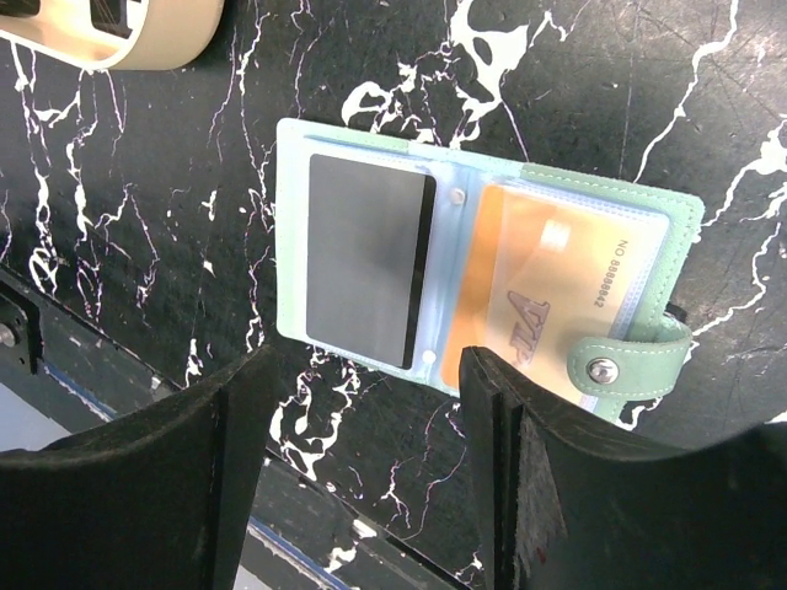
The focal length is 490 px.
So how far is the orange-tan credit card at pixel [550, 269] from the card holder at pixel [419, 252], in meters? approx. 0.050 meters
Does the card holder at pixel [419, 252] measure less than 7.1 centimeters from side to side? no
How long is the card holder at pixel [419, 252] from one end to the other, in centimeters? approx. 15.9 centimeters
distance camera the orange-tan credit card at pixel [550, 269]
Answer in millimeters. approx. 170 millimeters
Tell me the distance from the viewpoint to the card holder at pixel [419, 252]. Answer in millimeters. approx. 190 millimeters
